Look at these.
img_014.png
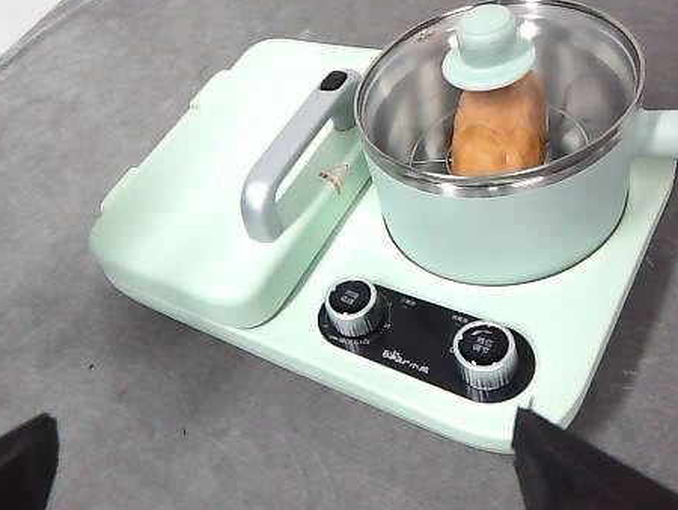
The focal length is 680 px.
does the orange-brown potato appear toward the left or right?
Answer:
right
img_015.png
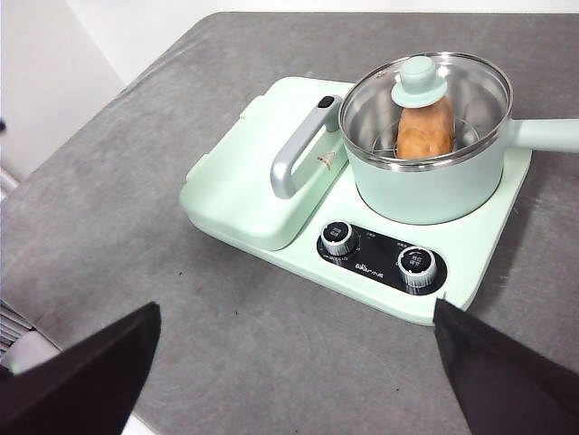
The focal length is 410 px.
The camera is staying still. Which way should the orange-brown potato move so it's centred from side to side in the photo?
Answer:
left
